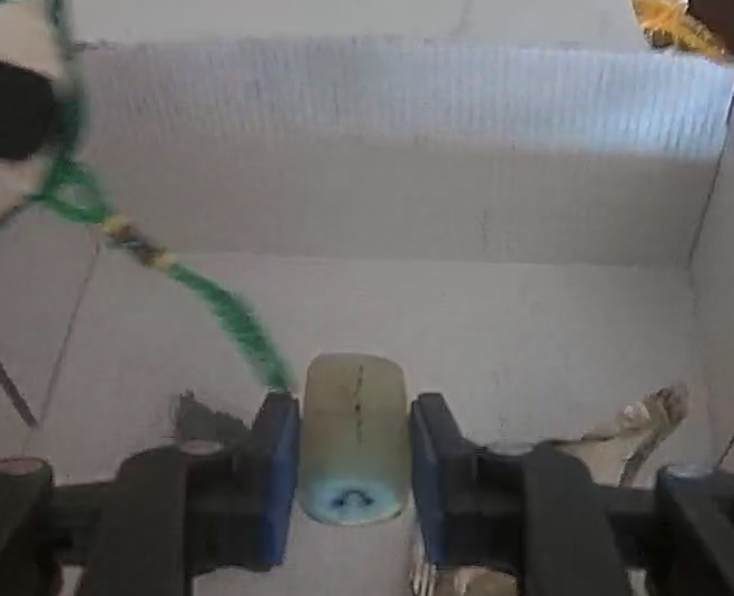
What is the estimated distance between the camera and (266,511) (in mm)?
97

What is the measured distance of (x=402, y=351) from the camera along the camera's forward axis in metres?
0.335

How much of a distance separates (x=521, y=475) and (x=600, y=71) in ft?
0.728

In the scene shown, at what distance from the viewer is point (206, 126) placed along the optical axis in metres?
0.322

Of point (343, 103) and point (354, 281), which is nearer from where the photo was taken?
point (343, 103)

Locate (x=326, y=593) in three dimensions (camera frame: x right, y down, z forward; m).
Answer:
(-0.013, 0.102, 0.271)

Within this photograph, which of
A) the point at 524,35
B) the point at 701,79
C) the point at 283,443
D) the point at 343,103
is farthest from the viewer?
the point at 524,35

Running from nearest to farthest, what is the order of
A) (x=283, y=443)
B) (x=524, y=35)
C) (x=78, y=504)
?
(x=78, y=504) < (x=283, y=443) < (x=524, y=35)

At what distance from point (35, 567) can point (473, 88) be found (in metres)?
0.252

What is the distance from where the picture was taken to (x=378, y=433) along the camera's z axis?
0.135m

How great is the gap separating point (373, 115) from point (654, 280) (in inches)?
5.65

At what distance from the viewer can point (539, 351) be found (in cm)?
33.1

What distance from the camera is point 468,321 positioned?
34.3 cm

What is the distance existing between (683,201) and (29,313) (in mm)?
270

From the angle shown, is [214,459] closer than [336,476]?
Yes

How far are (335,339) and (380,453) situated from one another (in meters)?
0.208

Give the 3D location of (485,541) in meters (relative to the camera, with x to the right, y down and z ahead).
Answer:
(0.014, 0.030, 0.098)

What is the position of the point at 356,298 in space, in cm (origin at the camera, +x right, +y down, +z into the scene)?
(-0.4, 0.0, 35.4)

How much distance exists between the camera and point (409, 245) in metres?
0.360

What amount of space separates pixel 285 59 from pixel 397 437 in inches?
7.78

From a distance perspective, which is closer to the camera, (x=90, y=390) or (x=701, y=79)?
(x=701, y=79)

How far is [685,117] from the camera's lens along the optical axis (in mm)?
291

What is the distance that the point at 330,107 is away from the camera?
1.018ft
